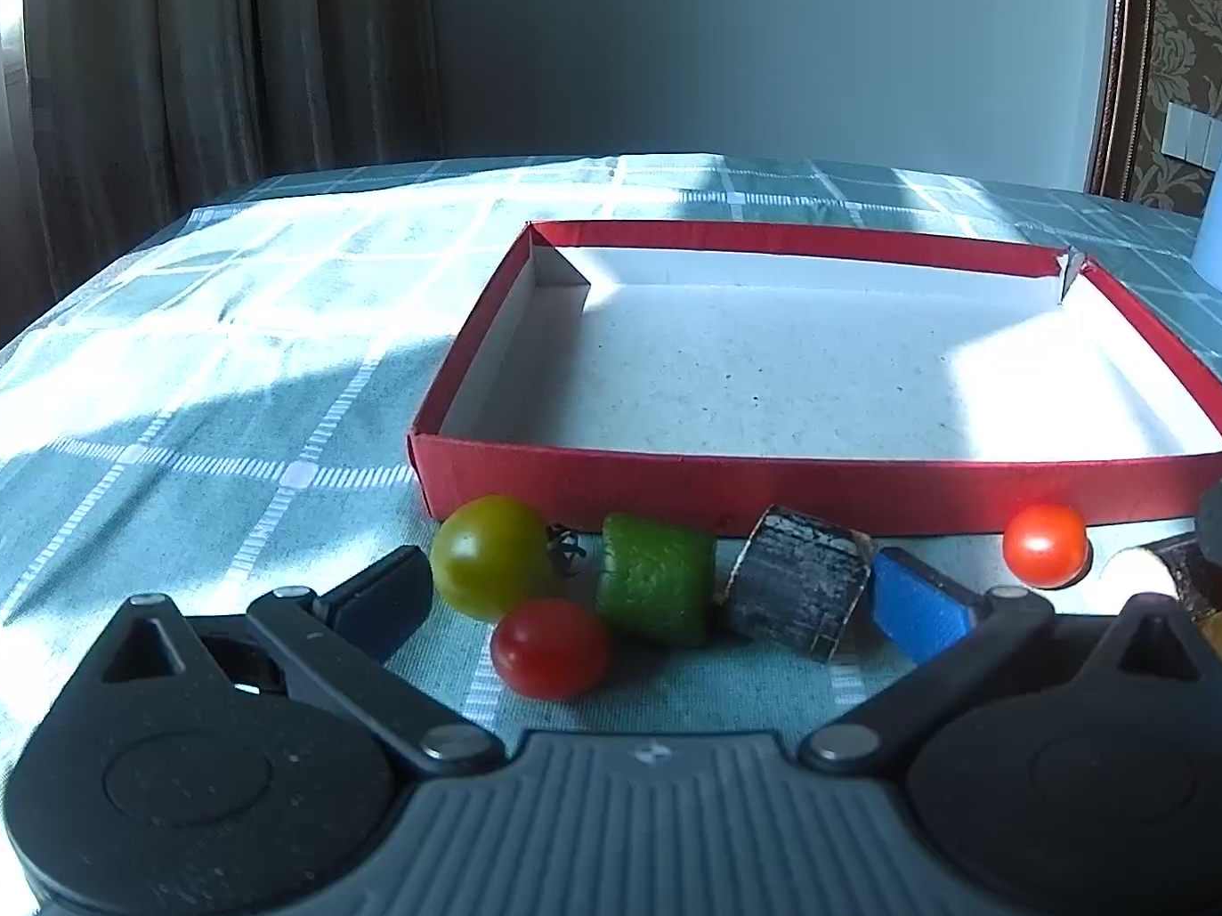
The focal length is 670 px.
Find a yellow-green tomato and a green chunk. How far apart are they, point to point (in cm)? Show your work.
Yellow-green tomato: at (489, 547), depth ≈ 15.5 cm
Green chunk: at (658, 571), depth ≈ 15.3 cm
Difference in the image plane ≈ 4.1 cm
Depth difference = 15.5 - 15.3 = 0.2 cm
Straight-line distance = √(difference in the image plane² + depth difference²) = √(4.1² + 0.2²) = 4.1 cm
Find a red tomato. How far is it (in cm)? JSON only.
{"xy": [548, 648], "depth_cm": 14.0}
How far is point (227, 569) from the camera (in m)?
0.173
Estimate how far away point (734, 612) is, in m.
0.153
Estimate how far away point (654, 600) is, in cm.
15.1
